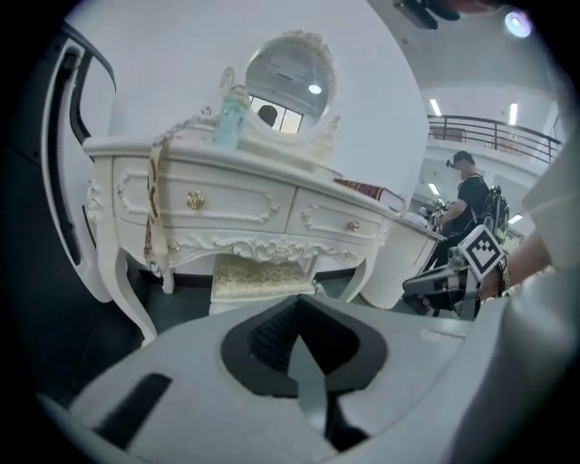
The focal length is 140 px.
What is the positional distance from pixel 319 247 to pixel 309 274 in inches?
24.32

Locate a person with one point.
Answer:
(471,200)

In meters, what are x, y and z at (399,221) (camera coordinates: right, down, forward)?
(0.756, -0.066, 0.839)

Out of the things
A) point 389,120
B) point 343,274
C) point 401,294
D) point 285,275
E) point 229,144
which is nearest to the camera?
point 229,144

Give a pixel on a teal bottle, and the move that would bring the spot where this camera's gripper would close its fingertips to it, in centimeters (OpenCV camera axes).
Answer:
[231, 119], offset (-17.1, -35.0, 17.8)

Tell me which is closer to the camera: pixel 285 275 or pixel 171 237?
pixel 171 237

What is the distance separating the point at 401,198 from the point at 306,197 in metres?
0.415

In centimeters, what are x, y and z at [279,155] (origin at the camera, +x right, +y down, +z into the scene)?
(-5.6, -31.5, 53.0)

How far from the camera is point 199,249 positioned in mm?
257

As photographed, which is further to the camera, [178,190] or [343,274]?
[343,274]

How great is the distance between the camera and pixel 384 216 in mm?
448

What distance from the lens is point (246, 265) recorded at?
464mm

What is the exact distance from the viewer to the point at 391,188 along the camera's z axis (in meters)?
1.066

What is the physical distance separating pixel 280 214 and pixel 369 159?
0.878 meters

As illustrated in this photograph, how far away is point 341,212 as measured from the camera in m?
0.371

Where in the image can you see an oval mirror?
(288, 77)

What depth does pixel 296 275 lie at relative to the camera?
50.2 centimetres

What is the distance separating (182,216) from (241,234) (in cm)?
12.4

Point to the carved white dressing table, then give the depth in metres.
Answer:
[246,204], 0.270 metres

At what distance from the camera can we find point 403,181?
113.2cm

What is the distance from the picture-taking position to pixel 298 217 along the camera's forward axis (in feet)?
1.109

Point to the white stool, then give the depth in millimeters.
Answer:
(258, 276), 437 millimeters
